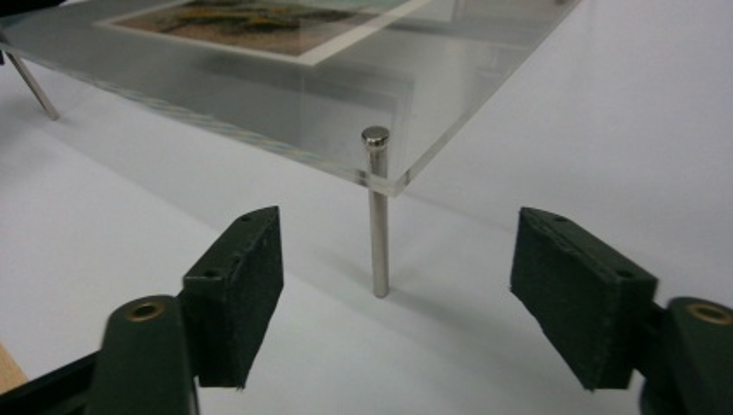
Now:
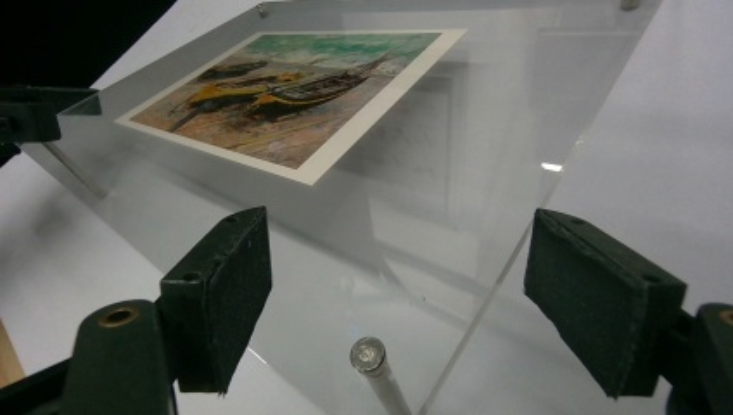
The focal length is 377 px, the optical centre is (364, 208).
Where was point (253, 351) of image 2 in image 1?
hidden
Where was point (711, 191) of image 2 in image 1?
[604, 121]
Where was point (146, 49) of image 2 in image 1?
out of view
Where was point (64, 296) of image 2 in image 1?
[0, 198]
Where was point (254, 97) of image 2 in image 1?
[247, 18]
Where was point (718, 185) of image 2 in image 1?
[609, 118]
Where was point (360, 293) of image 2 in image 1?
[332, 186]
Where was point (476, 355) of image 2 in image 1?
[431, 225]
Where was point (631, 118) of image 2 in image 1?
[555, 75]
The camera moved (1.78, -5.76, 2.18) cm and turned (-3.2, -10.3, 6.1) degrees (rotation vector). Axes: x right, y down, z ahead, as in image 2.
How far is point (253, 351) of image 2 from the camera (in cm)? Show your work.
Match in image 1: hidden, so can't triangulate
Depth ≈ 16.8 cm
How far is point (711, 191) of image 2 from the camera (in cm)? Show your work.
Match in image 1: (604, 121)
Lens distortion: small
Corrected for the turn = (604, 121) rotated by (3.2, 10.3, -6.1) degrees = (704, 50)
Disparity in y = 50 − 191 = -141 px
Pixels from centre = 50 − 208 = -158 px
Depth = (focal length × move down − pixels from centre × move ahead) / disparity = (377 × (-5.76) − (-158) × 2.18) / (-141) = (-2171.52 − (-344.44)) / (-141) = -1827.08 / (-141) = 13.0 cm
